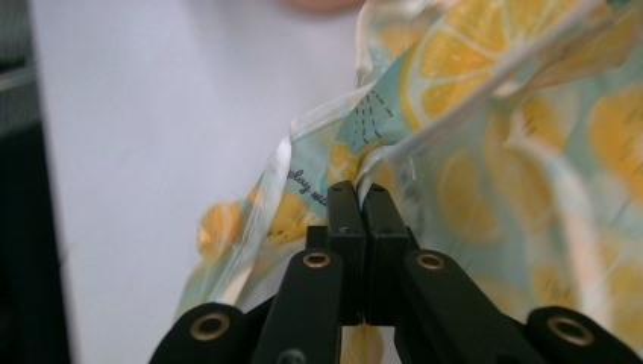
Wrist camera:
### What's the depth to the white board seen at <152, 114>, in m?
0.161 m

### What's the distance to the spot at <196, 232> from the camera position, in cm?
13.6 cm

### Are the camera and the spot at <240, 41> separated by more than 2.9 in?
Yes

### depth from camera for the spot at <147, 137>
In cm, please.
15.5 cm

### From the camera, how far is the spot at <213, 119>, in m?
0.158 m

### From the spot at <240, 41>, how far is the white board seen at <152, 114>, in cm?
6.0 cm

